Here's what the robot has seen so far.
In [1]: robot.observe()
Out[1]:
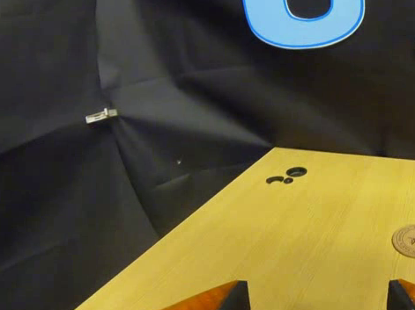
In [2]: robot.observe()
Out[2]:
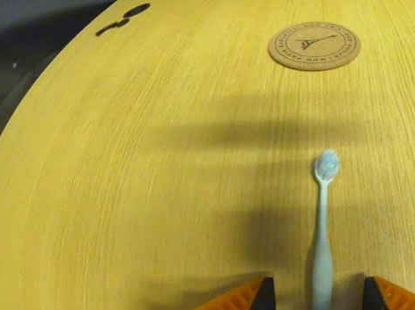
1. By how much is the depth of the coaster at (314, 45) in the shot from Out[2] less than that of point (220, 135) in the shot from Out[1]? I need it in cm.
59 centimeters.
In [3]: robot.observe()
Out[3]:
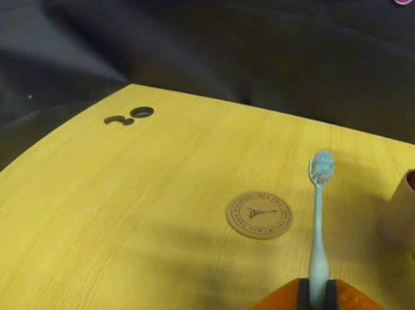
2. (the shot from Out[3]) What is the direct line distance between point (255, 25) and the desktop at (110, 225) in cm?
45 centimeters.
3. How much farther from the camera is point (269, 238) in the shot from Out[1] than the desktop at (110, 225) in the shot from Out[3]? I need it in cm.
12 centimeters.
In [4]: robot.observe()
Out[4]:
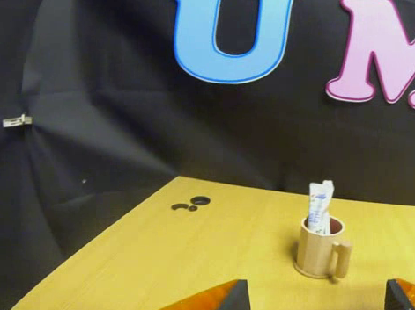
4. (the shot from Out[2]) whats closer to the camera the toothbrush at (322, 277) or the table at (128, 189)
The toothbrush.
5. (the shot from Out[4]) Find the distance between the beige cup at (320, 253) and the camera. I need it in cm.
41 centimeters.
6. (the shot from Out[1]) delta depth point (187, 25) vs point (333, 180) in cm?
13 centimeters.
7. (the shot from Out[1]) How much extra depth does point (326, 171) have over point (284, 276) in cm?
26 centimeters.
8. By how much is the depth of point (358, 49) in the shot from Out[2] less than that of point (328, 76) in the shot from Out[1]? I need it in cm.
37 centimeters.
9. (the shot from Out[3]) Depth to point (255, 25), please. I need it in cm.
48 centimeters.
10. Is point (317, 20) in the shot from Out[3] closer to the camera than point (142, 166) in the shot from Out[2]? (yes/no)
No.
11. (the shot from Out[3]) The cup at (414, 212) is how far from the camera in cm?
26 centimeters.
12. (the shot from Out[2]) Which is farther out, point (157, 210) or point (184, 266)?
Point (157, 210).
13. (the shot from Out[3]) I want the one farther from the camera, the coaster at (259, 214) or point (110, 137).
Point (110, 137).
